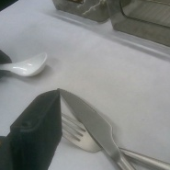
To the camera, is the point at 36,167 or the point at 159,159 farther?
the point at 159,159

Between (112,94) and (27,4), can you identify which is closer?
(112,94)

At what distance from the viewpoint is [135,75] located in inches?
9.65

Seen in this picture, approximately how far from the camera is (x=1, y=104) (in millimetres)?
289

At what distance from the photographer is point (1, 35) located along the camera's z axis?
17.08 inches

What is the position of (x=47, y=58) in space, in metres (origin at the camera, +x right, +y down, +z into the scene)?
(-0.060, -0.043, 0.329)

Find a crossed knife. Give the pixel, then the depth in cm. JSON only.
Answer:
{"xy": [99, 128], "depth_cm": 20.2}

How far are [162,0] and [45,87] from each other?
0.183 meters

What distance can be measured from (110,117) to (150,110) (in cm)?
4.3

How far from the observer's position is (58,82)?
11.12 inches

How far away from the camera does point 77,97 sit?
0.242 metres

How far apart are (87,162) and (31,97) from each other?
130 millimetres

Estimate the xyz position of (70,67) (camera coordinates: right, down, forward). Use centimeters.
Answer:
(-2.1, -2.5, 29.6)

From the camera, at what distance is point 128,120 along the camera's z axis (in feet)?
0.681

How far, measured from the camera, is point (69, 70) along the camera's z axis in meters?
0.292

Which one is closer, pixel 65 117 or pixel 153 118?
pixel 153 118

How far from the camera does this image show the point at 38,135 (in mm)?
69

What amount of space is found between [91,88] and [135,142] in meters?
0.092
